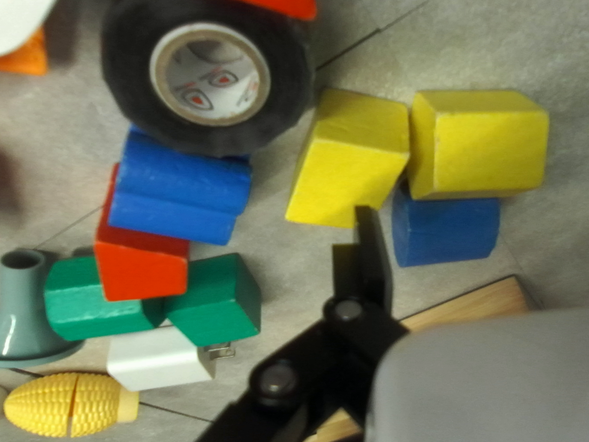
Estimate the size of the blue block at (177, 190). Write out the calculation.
Actual size ≈ 3.9 cm
Opposite edges: (117, 175), (243, 208)
Size in the image = √((243 - 117)² + (208 - 175)²) = 130 px
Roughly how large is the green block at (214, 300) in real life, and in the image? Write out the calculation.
Actual size ≈ 4.9 cm
Opposite edges: (165, 310), (259, 291)
Size in the image = √((259 - 165)² + (310 - 291)²) = 96 px
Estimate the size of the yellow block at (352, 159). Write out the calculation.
Actual size ≈ 4.8 cm
Opposite edges: (336, 226), (369, 96)
Size in the image = √((369 - 336)² + (226 - 96)²) = 134 px
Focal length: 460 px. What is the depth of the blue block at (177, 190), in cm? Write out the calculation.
Distance = focal length · actual size / size in the image = 460 · 3.9 / 130 = 13.8 cm
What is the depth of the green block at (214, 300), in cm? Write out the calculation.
Distance = focal length · actual size / size in the image = 460 · 4.9 / 96 = 23.5 cm
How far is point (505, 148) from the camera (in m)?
0.155
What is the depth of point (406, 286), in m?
0.281
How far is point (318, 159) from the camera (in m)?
0.147
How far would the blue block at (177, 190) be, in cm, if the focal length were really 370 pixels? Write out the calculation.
Distance = focal length · actual size / size in the image = 370 · 3.9 / 130 = 11.1 cm
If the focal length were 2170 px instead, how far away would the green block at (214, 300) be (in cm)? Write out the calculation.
Distance = focal length · actual size / size in the image = 2170 · 4.9 / 96 = 110.8 cm
